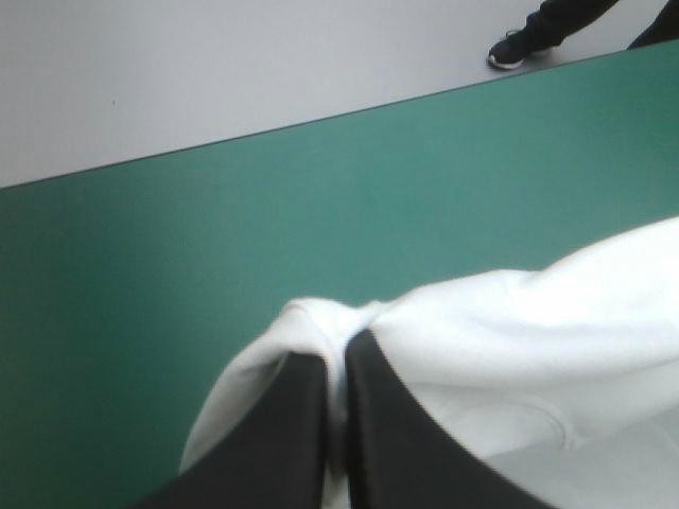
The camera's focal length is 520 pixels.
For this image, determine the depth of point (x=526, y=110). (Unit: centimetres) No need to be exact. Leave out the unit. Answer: 57
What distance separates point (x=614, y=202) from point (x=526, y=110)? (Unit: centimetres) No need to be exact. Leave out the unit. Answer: 13
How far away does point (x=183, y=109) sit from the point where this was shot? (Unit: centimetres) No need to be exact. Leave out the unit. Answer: 155
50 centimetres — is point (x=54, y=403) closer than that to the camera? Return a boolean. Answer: True
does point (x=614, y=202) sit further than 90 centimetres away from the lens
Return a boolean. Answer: False
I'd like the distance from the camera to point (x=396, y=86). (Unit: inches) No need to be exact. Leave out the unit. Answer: 65
